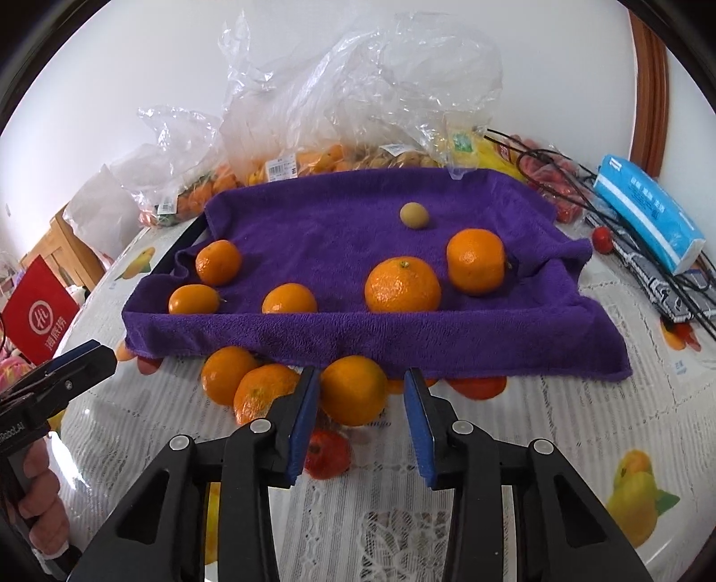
1. Depth estimate for the surface at (354, 476), please. In inches, please. Just the number.
4.4
2. Of the surface at (172, 210) and the surface at (534, 271), which lies nearer to the camera?
surface at (534, 271)
3. How far is the surface at (539, 282) from where the picture was taken? In inches, please. Just the number.
6.2
4. What is the depth value of the surface at (390, 520)? In inches, please. Just the number.
3.7
5. please estimate depth for the surface at (178, 242)
In inches, please. Just the number.
9.0
